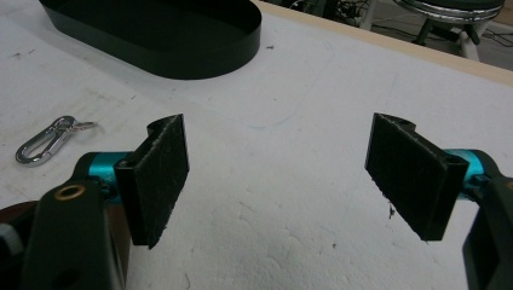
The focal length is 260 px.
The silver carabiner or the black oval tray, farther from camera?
The black oval tray
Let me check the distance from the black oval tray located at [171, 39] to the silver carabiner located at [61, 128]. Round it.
16 cm
